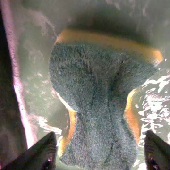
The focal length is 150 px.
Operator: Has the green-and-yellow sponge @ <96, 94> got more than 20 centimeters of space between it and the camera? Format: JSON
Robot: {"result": false}
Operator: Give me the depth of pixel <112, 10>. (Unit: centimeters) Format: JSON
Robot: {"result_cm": 9.3}
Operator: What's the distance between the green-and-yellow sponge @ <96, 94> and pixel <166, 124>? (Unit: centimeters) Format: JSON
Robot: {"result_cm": 8.2}
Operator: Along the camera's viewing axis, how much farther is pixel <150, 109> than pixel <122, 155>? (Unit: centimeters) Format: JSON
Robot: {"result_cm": 2.5}
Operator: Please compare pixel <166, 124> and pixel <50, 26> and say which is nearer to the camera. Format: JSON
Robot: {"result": "pixel <50, 26>"}
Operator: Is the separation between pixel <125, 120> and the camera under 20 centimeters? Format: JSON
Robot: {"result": true}
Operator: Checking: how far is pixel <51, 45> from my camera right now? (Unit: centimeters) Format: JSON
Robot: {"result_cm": 11.1}
